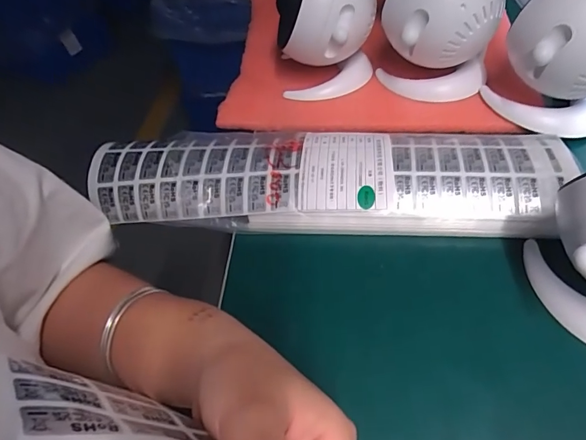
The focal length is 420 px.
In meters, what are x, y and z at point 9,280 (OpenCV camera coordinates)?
(-0.171, 0.034, 0.283)

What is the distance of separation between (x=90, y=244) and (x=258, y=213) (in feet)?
0.421

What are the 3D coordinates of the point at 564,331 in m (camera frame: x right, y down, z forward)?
(0.176, 0.072, 0.266)

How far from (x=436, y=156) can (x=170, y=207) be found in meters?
0.223

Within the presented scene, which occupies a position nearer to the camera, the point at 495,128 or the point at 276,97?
the point at 495,128

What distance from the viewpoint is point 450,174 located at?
1.053 ft

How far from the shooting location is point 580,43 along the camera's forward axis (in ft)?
0.979

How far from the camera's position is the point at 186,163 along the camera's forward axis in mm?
372

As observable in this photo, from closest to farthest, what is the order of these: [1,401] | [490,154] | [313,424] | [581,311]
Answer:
[313,424]
[1,401]
[581,311]
[490,154]

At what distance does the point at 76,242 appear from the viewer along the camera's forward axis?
0.338 m

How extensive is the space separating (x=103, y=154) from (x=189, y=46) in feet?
2.719

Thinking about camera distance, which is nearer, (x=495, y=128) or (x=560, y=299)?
(x=560, y=299)

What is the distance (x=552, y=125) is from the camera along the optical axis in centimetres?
37.2

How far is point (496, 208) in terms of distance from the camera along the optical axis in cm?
30.8

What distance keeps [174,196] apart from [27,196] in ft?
0.333

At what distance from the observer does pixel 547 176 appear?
0.307m

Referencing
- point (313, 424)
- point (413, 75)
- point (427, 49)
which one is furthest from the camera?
point (413, 75)

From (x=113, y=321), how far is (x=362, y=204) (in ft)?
0.617

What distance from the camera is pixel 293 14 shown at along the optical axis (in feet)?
1.321

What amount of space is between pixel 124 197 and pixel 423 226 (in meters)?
0.248

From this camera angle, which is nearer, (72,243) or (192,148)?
(72,243)

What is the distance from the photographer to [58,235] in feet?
1.074

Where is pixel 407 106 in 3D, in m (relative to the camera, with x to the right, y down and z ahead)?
(0.117, -0.116, 0.414)
